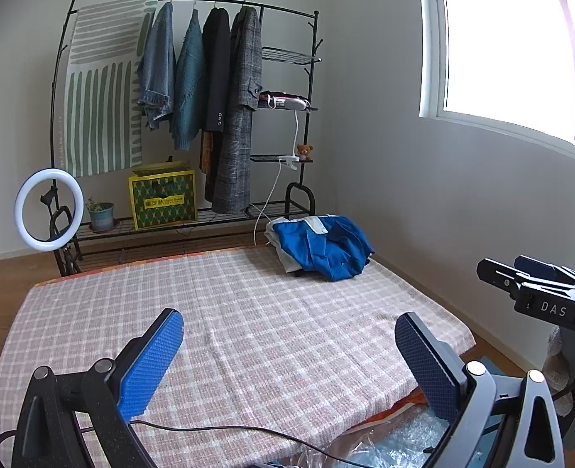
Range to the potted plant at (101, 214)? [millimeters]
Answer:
1032 mm
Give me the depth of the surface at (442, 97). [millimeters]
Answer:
1048 mm
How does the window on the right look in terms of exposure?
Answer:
Overexposed, almost pure white
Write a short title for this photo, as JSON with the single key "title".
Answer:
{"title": "Robot Grippers in a Bedroom"}
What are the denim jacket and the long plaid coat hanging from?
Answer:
A black metal rack
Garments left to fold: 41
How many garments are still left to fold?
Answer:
There are 41 garments left to fold.
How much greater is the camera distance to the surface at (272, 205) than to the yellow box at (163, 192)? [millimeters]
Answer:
532 mm
